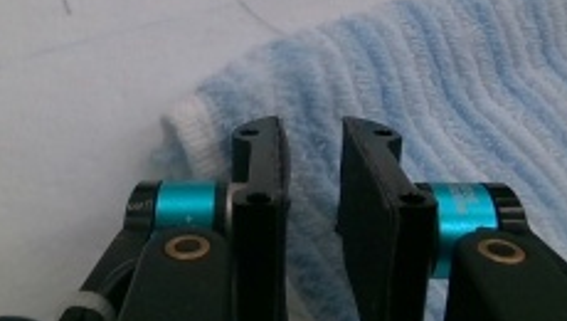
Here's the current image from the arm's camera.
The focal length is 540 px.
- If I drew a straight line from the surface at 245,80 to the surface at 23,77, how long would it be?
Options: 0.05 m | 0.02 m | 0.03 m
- 0.05 m
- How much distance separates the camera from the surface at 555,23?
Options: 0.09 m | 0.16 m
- 0.16 m
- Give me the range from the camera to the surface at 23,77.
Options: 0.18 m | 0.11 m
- 0.11 m
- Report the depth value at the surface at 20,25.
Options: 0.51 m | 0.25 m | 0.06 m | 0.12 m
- 0.12 m
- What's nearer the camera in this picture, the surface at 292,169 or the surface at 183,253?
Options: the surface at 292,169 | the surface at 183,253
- the surface at 183,253
